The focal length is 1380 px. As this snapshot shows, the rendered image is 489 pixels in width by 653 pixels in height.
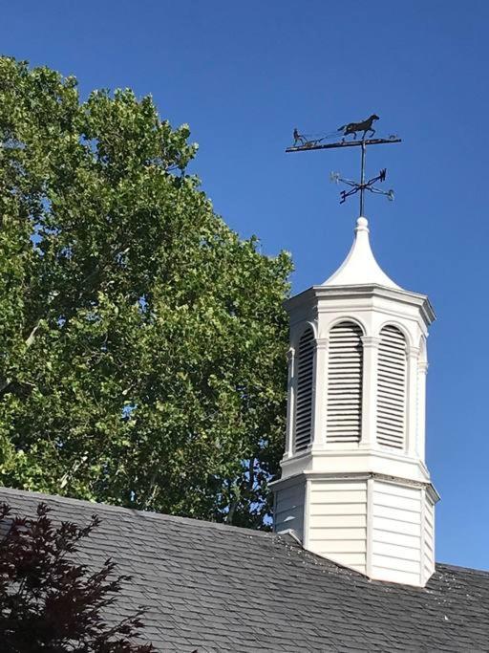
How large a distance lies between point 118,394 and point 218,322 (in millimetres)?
2345

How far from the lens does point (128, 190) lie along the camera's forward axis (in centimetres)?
2725

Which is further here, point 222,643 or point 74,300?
point 74,300

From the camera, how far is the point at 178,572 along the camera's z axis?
15258 mm

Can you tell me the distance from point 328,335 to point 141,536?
4868 mm

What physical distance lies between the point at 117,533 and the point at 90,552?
0.94 m

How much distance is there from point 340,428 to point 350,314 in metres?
1.67

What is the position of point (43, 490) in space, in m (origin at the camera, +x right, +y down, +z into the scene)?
(-3.57, 2.92, 24.50)

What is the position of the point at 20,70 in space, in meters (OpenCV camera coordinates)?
(-4.88, -5.57, 30.05)

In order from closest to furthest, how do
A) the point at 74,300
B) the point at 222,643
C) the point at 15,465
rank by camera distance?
the point at 222,643
the point at 15,465
the point at 74,300

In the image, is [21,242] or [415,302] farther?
[21,242]

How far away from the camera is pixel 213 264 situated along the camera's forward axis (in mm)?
28891

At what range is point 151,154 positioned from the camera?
1155 inches

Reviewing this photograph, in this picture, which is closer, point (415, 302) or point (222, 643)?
point (222, 643)

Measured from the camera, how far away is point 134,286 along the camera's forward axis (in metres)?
28.1

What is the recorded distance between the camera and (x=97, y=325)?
26.2 m

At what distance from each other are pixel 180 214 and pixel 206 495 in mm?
5661

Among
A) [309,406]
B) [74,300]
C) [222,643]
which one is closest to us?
[222,643]

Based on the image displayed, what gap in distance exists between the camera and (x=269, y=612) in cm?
1504

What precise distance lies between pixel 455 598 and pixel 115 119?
14702mm

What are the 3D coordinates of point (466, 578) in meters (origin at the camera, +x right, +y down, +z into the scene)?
(3.04, 3.45, 18.88)

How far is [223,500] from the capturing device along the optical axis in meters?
28.1

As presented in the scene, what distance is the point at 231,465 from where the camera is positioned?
2662cm
